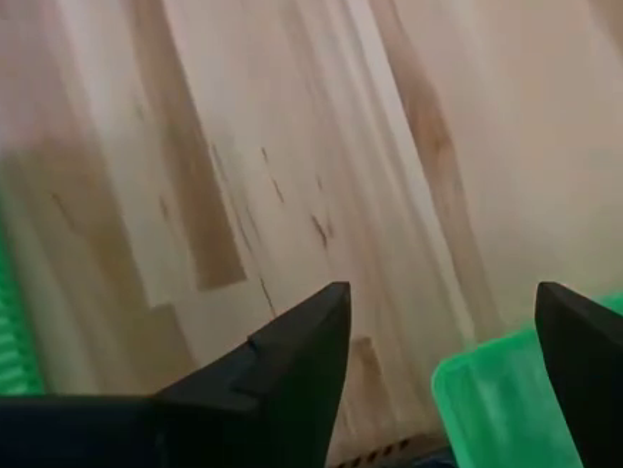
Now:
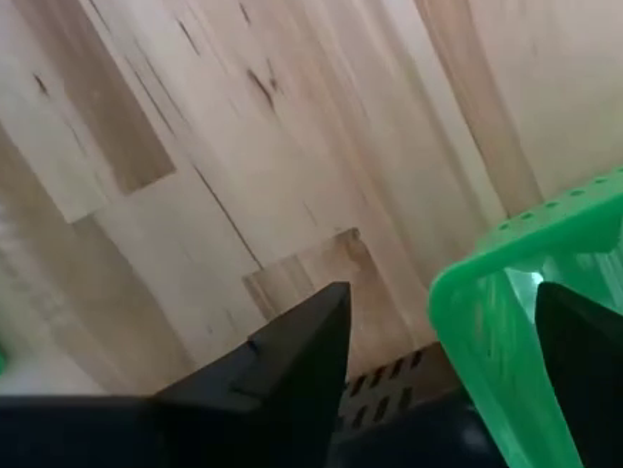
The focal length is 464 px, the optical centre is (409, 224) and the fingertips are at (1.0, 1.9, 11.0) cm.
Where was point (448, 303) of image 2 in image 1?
[446, 380]
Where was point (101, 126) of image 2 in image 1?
[199, 242]
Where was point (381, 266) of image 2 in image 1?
[383, 369]
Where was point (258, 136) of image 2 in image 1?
[312, 265]
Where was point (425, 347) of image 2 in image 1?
[409, 437]
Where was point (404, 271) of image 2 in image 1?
[399, 375]
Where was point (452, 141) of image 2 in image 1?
[444, 279]
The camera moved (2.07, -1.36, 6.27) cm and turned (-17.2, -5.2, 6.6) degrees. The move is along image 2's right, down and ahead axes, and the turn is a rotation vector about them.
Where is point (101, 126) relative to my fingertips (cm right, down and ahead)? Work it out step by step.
Same point in image 1: (199, 242)
Lens distortion: small
Corrected for the turn = (199, 242) rotated by (17.2, 5.2, -6.6) degrees = (239, 124)
Disparity in x = 239 - 101 = 138 px
Pixels from centre = 239 - 409 = -170 px
Depth = (focal length · move right - pixels from centre · move ahead) / disparity = (464 · 2.07 - (-170) · 6.27) / 138 = (960.48 - (-1065.9)) / 138 = 2026.38 / 138 = 14.7 cm
Right of the camera ≈ -9.9 cm
Down from the camera ≈ -3.2 cm
Offset = (right, down, depth) - fingertips = (-9.9, -3.2, 14.7) - (1.0, 1.9, 11.0) = (-10.9, -5.1, 3.7) cm
If I closed now, would that point be between the fingertips? no
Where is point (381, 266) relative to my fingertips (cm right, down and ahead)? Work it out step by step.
Same point in image 1: (383, 369)
Lens distortion: small
Corrected for the turn = (383, 369) rotated by (17.2, 5.2, -6.6) degrees = (434, 225)
Disparity in x = 434 - 381 = 53 px
Pixels from centre = 434 - 409 = 25 px
Depth = (focal length · move right - pixels from centre · move ahead) / disparity = (464 · 2.07 - 25 · 6.27) / 53 = (960.48 - 156.75) / 53 = 803.73 / 53 = 15.2 cm
Right of the camera = (x - centre x) · depth / focal length = (381 - 409) · 15.2 / 464 = -0.9 cm
Down from the camera = (y - centre y) · depth / focal length = (266 - 224) · 15.2 / 464 = 1.4 cm
Offset = (right, down, depth) - fingertips = (-0.9, 1.4, 15.2) - (1.0, 1.9, 11.0) = (-1.9, -0.5, 4.2) cm
If I closed now, would that point be between the fingertips? no
